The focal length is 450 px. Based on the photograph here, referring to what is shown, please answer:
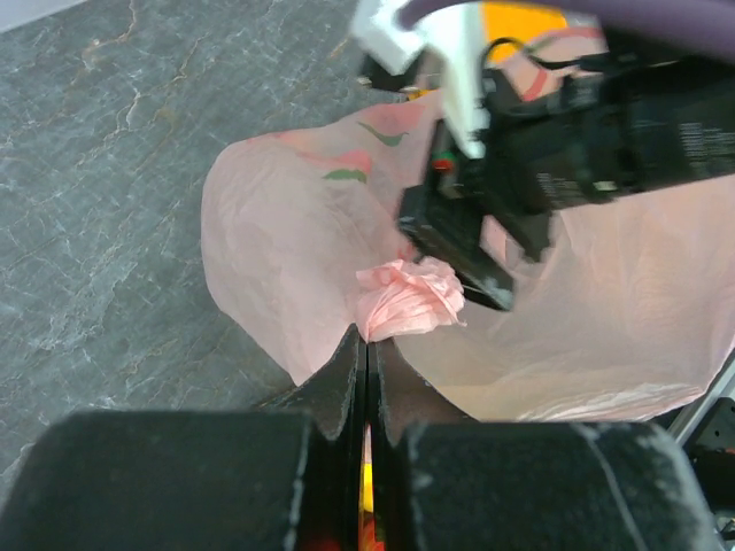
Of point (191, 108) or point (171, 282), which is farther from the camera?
point (191, 108)

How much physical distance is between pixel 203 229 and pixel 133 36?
21.9 centimetres

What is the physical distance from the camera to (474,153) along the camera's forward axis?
201mm

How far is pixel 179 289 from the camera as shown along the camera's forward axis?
397 millimetres

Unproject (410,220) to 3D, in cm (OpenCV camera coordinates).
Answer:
(1.6, -2.4, 19.5)

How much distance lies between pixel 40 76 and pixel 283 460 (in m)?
0.517

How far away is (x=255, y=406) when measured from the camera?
0.392m

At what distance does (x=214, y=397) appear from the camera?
385 mm

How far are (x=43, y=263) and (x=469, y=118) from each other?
37.0cm

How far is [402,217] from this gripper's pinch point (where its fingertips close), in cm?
6.8

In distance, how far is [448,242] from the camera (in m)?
0.206

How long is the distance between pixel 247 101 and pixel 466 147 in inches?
13.03

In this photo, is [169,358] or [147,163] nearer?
[169,358]

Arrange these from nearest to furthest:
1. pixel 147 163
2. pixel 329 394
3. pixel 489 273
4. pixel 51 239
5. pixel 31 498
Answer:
pixel 31 498, pixel 329 394, pixel 489 273, pixel 51 239, pixel 147 163

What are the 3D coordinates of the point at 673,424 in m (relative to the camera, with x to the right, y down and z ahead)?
(0.339, 0.167, 0.504)

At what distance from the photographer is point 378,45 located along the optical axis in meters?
0.166

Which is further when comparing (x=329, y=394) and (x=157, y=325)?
(x=157, y=325)

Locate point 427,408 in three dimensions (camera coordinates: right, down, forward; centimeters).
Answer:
(1.0, 2.4, 8.2)

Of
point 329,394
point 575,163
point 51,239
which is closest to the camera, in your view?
point 329,394

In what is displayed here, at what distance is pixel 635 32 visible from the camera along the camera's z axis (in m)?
0.152

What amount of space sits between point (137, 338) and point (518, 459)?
1.340 feet

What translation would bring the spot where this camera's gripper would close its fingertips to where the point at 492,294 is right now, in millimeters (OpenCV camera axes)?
(65, -9, 91)

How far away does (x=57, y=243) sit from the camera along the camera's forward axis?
37.9 centimetres

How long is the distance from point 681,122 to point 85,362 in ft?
1.387

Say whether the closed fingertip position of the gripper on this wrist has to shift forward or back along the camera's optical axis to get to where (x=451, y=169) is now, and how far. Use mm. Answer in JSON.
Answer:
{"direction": "forward", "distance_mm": 52}

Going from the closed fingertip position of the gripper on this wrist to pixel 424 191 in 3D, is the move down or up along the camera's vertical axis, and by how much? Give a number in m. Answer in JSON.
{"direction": "up", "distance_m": 0.056}

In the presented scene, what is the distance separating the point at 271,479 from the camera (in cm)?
3.1
